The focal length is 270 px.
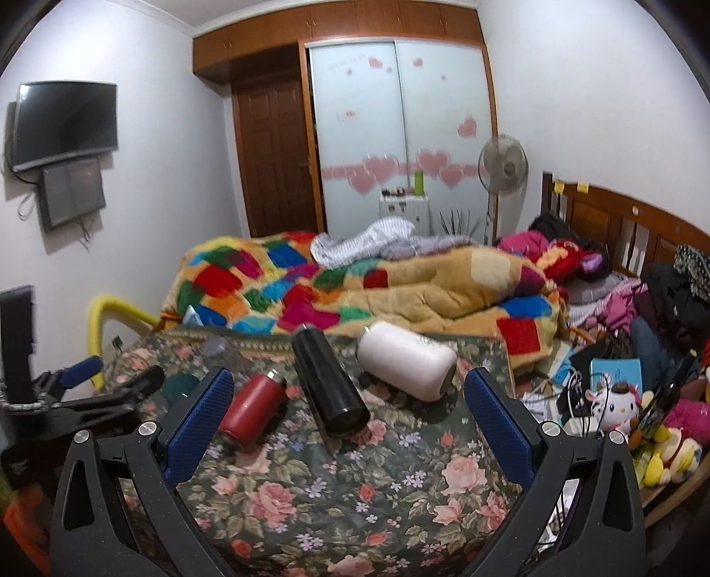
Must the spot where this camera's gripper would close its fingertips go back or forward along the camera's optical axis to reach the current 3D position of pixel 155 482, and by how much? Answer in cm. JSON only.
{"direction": "back", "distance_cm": 8.4}

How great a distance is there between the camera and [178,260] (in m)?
1.737

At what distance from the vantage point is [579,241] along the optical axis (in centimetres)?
88.7

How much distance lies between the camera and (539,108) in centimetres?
107.9

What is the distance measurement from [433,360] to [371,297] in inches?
18.34

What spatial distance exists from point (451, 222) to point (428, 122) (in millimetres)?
844

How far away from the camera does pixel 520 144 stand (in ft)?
4.420

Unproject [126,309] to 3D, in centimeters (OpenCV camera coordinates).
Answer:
(-118.5, 8.5, 113.2)

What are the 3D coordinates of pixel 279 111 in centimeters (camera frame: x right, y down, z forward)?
(-67.1, -183.7, 227.3)

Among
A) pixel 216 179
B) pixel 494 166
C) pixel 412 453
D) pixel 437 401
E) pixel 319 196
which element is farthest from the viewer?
pixel 216 179

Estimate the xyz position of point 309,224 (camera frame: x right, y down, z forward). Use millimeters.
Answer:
(-380, -721, 2801)

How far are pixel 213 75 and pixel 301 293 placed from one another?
251.7cm

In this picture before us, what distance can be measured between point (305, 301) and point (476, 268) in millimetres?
483

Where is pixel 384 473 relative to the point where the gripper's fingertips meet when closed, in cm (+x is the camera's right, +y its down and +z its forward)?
(4.5, 17.7, 14.4)

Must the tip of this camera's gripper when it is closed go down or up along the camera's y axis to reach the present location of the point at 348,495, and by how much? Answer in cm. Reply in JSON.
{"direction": "down", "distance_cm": 19.4}

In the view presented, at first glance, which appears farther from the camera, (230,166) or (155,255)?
(230,166)

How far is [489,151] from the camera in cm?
140.4

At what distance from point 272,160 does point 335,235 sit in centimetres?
113.4

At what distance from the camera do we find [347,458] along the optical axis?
0.977ft

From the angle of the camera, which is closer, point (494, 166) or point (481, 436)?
point (481, 436)

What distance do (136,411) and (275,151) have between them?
2852 mm

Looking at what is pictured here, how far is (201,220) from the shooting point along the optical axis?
2065mm

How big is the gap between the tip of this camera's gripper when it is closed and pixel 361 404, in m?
0.211

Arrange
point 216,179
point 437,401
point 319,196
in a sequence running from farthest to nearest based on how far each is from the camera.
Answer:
point 216,179 > point 319,196 > point 437,401

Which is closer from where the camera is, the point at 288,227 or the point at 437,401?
the point at 437,401

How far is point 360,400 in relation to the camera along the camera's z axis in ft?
1.051

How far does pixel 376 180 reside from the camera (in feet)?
6.666
